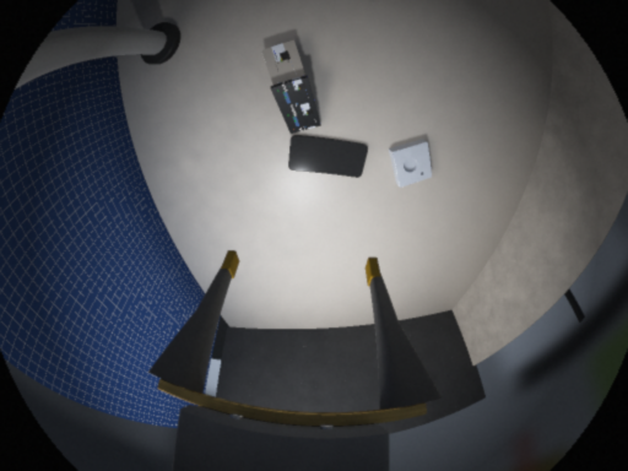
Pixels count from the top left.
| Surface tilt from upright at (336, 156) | 90 deg |
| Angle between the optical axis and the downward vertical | 40 deg |
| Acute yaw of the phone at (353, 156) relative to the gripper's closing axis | 6 deg |
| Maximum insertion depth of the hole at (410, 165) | 0.010 m |
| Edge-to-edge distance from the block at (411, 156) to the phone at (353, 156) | 0.044 m |
